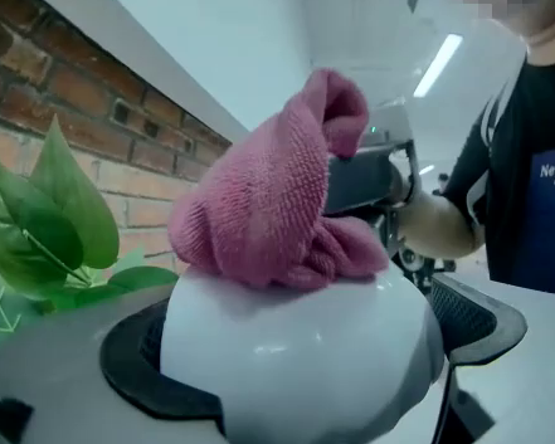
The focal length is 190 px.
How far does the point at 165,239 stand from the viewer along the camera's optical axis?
44.6 centimetres

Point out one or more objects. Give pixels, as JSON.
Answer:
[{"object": "white flower pot", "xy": [293, 393]}]

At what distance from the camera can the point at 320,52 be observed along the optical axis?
169.2cm

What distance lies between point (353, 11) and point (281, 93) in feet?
5.229

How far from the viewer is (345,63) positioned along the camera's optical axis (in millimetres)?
1613

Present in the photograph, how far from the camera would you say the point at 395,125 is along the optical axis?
4.77 inches

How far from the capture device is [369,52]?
1560mm

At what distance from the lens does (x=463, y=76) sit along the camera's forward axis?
127.3 cm

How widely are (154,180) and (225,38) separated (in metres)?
0.362

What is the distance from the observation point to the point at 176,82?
0.960 feet

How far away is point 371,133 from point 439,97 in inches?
137.41

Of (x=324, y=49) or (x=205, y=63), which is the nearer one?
(x=205, y=63)

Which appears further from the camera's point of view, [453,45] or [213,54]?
[453,45]

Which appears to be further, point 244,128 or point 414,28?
point 414,28

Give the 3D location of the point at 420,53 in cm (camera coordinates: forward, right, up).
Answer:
(128.8, 162.1, 199.0)

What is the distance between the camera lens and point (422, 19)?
0.824m

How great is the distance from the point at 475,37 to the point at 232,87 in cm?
248.2

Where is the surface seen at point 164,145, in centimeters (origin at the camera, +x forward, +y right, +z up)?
(41.4, -27.4, 16.7)
